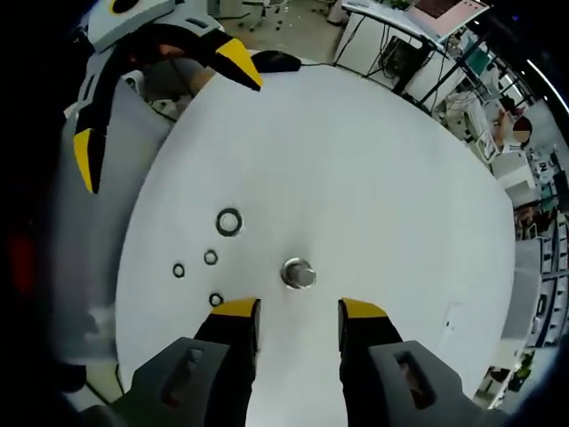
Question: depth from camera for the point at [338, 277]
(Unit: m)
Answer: Roughly 0.226 m.

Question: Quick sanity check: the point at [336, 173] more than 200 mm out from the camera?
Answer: Yes.

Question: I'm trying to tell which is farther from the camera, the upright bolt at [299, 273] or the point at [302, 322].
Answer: The point at [302, 322].

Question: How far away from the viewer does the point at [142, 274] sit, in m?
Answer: Roughly 0.190 m.

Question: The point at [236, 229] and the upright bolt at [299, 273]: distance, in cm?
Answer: Roughly 10.3 cm.

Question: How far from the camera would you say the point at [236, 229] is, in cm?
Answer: Roughly 22.2 cm.

